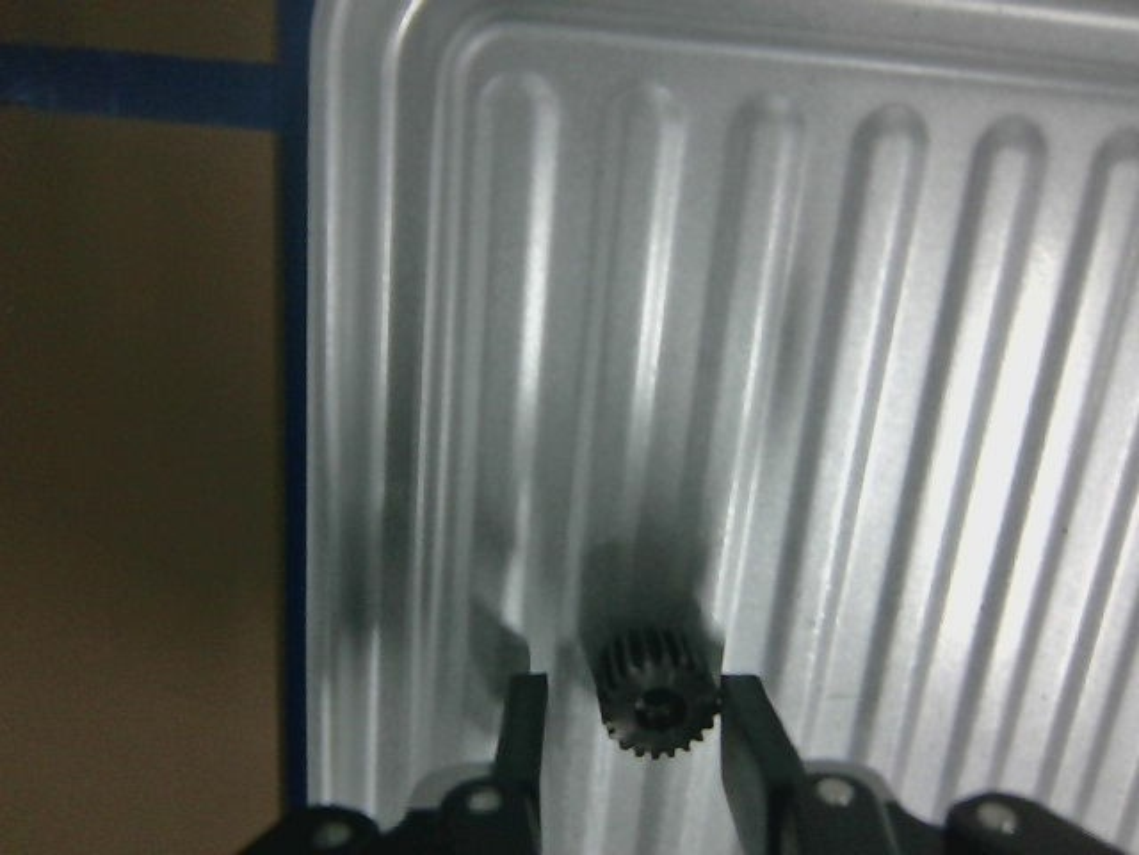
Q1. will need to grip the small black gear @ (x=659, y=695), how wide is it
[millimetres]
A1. 21 mm

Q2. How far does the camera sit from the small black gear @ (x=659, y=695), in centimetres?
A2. 15.2 cm

